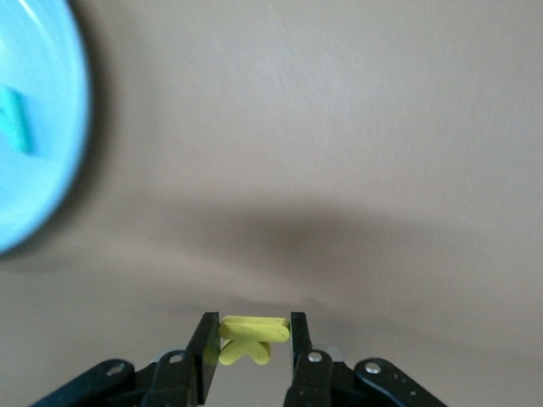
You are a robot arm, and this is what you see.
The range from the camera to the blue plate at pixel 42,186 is 171 mm.
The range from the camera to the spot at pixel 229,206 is 187 mm.
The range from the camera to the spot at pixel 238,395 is 207 mm.
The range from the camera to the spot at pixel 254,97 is 176 mm.
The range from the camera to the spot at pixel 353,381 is 110 mm.
